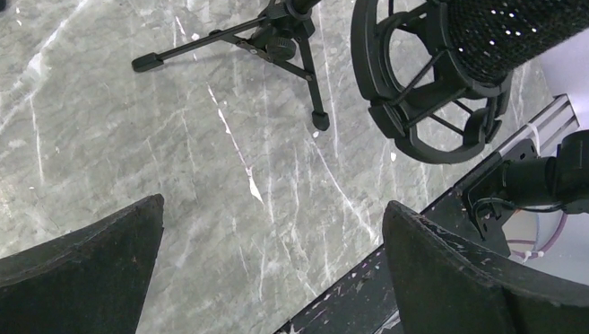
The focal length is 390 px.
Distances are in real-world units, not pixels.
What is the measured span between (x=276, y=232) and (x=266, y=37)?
0.542ft

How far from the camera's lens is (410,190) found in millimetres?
444

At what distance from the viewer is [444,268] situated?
0.297 feet

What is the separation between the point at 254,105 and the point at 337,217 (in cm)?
13.5

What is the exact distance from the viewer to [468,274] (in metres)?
0.08

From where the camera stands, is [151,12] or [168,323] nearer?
[168,323]

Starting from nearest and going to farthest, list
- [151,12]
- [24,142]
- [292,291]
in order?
[24,142] < [151,12] < [292,291]

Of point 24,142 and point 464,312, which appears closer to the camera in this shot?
point 464,312

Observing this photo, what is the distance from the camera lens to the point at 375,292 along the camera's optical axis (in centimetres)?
39.2

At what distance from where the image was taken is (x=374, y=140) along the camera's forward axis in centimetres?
42.4

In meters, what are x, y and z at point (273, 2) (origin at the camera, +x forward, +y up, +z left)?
(0.374, 0.161, 0.020)

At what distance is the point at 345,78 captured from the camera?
0.41 metres

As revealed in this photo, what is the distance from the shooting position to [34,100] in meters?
0.26

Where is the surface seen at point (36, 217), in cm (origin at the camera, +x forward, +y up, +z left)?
(24.8, -3.3, 16.9)

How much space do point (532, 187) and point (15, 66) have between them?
54.9 centimetres

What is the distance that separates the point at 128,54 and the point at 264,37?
107mm

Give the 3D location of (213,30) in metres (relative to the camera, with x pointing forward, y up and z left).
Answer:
(0.337, 0.121, 0.071)

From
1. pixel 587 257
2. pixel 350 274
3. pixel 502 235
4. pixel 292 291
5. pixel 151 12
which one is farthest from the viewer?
pixel 587 257

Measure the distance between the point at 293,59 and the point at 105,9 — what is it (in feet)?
0.55

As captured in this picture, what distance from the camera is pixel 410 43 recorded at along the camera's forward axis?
0.48m

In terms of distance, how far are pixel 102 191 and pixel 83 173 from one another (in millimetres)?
18

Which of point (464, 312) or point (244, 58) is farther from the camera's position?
point (244, 58)

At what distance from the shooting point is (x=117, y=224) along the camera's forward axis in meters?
0.11
